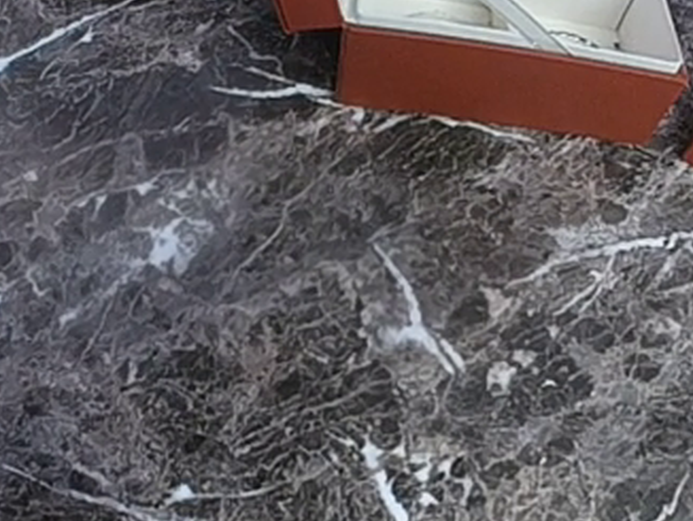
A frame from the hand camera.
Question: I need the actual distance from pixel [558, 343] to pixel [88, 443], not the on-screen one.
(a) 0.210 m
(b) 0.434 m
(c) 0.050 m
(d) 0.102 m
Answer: a

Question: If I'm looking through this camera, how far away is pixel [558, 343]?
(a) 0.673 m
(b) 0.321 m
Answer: b

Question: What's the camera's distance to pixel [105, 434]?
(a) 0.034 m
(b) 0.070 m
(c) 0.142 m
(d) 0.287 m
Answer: d

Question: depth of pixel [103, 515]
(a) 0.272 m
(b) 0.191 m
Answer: a

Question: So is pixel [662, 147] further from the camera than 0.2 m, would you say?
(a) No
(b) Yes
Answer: b

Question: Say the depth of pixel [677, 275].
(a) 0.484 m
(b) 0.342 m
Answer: b

